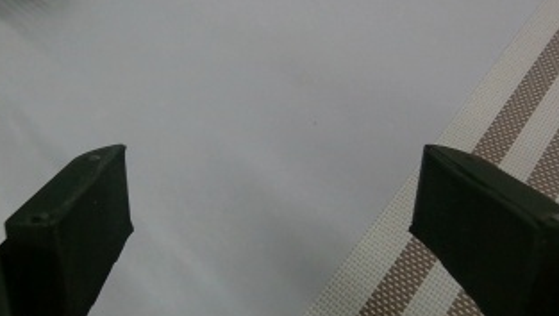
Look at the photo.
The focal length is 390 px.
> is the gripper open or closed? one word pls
Open
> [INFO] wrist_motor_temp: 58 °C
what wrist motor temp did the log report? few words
58 °C
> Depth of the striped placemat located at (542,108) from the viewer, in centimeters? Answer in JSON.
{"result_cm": 19.0}
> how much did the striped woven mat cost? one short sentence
I can't tell its price from the photo.
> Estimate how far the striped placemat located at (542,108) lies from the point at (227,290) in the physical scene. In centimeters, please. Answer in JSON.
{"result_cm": 16.4}
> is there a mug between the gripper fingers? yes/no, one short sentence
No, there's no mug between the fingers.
